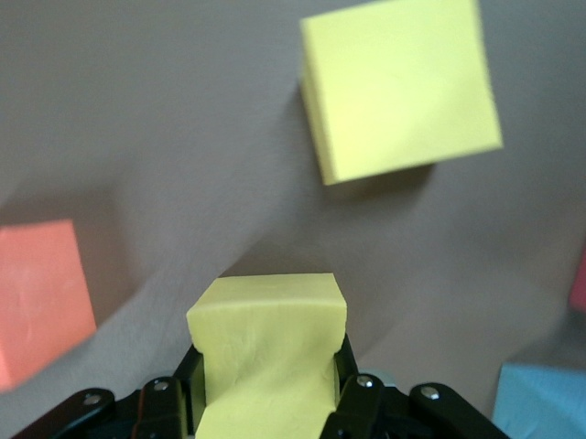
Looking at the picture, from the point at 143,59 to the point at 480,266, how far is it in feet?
0.694

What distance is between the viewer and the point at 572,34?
18.4 centimetres

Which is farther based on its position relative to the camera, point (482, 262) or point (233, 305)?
point (482, 262)

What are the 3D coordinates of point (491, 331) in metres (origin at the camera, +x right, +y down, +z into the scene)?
(0.108, 0.061, 0.194)

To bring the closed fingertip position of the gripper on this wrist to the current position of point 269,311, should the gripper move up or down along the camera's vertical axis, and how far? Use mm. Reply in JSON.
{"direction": "up", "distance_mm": 26}

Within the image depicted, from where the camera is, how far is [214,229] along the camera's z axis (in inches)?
7.50

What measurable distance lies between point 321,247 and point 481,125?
9.6 cm

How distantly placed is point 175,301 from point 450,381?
15.9 centimetres

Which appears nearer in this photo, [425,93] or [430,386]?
[430,386]

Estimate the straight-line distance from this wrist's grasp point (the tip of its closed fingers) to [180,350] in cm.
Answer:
6.2

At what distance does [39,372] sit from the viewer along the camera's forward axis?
0.640 feet

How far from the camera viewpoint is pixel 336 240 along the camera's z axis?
191 millimetres

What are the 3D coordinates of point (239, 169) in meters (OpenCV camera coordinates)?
(-0.030, -0.027, 0.188)

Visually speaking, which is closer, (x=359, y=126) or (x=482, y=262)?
(x=359, y=126)

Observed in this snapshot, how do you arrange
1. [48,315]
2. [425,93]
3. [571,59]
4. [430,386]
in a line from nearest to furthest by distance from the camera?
[430,386] → [425,93] → [48,315] → [571,59]

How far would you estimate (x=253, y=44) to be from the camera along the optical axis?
184 mm

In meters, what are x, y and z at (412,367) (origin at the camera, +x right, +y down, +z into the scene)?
(0.065, 0.081, 0.195)

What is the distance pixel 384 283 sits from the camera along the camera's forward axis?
0.630 ft

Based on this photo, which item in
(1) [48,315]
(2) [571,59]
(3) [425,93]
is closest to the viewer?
(3) [425,93]

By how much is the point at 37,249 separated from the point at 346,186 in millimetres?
152

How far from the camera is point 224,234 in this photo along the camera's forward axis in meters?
0.191

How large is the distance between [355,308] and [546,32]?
17.7 cm

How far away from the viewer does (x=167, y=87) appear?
0.610ft

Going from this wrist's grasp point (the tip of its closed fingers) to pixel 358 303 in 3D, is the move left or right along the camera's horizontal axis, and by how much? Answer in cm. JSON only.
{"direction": "right", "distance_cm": 4.5}

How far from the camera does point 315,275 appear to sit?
0.604 ft

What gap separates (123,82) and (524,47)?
0.695 feet

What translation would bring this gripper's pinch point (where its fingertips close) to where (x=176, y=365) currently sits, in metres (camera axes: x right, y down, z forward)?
(-0.055, 0.020, 0.031)
